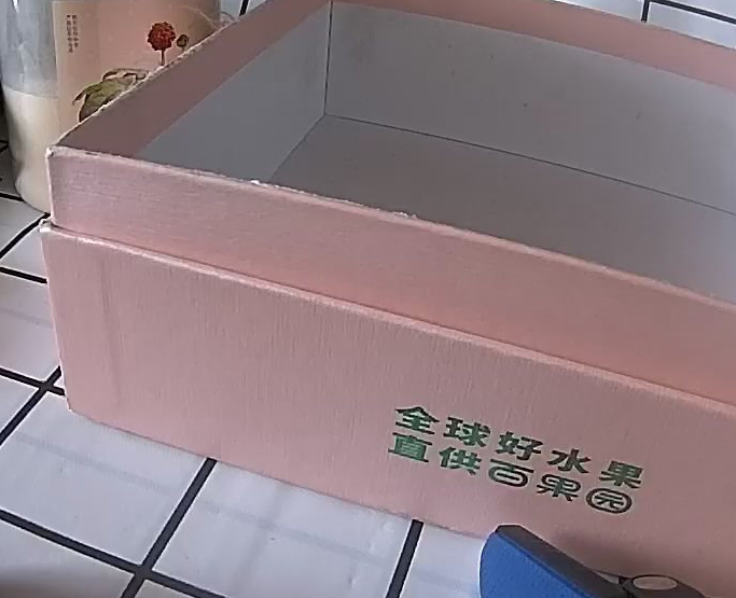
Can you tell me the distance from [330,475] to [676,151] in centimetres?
20.4

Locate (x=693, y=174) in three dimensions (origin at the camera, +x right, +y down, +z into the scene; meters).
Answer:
(0.128, -0.049, 0.294)

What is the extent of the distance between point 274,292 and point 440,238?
0.102ft

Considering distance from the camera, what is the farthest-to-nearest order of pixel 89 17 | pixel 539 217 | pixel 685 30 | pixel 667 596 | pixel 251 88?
1. pixel 685 30
2. pixel 539 217
3. pixel 251 88
4. pixel 89 17
5. pixel 667 596

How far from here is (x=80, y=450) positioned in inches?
6.59

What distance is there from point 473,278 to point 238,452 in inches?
2.63

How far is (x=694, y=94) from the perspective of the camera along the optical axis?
0.920 ft

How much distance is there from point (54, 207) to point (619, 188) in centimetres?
22.1

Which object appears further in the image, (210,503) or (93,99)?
(93,99)

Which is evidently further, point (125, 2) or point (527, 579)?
point (125, 2)

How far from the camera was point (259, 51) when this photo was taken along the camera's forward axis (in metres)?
0.232

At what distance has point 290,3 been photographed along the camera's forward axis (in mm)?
250

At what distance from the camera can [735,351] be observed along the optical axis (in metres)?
0.123

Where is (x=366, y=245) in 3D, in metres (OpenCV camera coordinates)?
(0.000, -0.009, 0.132)

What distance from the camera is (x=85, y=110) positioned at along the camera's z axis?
0.723ft

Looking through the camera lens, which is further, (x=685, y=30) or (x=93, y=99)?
(x=685, y=30)

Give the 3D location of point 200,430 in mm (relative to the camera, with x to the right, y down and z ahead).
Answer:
(-35, 27, 165)

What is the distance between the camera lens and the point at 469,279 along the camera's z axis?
13.0cm

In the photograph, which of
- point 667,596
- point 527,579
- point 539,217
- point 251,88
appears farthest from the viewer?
point 539,217

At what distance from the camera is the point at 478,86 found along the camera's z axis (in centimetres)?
29.7

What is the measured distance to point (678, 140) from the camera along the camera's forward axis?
28.9cm

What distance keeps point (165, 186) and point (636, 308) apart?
8.2cm

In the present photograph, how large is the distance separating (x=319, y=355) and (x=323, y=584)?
0.148 feet
